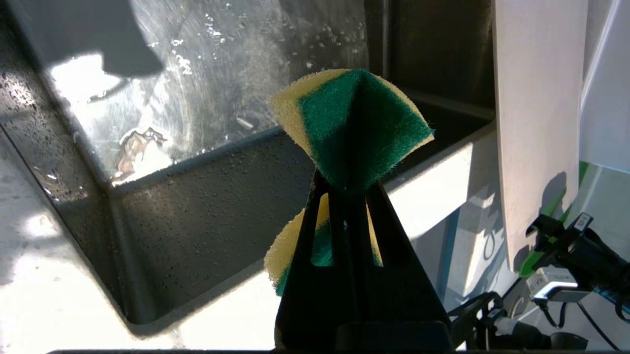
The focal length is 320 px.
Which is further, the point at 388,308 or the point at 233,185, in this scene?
the point at 233,185

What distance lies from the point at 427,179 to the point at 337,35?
27.1 centimetres

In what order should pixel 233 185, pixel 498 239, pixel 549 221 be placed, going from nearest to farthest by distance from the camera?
pixel 233 185, pixel 549 221, pixel 498 239

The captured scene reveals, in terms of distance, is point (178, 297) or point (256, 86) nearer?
point (178, 297)

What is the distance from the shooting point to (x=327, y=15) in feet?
1.547

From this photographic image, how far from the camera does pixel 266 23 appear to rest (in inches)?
16.55

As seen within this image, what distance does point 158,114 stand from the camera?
1.178 ft

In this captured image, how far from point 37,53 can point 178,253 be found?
0.726 ft

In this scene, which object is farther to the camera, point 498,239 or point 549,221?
point 498,239

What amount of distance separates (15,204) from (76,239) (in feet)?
0.139

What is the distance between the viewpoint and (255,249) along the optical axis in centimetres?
29.1

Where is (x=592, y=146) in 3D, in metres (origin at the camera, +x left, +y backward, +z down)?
(-0.475, -0.541, -0.060)

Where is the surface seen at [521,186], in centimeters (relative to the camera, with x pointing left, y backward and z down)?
(-27.1, -41.6, 0.6)

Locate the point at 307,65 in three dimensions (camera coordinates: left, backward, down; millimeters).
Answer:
(11, -470, -172)

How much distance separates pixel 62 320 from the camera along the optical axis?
171 mm

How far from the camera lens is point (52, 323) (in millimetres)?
168

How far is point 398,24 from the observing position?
50.5cm

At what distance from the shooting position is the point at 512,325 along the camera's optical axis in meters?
0.602

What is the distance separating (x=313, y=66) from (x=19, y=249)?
41.0cm

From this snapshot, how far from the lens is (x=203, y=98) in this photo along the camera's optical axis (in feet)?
1.272

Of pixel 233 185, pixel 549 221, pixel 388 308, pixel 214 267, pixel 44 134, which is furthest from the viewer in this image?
pixel 549 221

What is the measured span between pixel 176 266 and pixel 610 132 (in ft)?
2.183

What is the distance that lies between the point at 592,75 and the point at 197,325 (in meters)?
0.651
